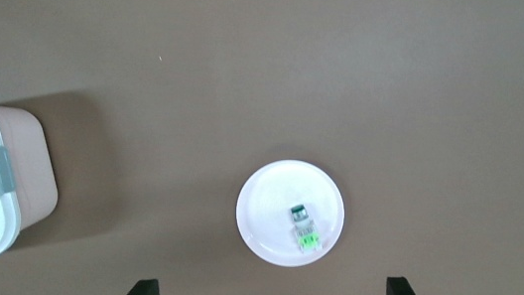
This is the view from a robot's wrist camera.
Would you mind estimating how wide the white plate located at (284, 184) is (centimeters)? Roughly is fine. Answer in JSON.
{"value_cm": 19}

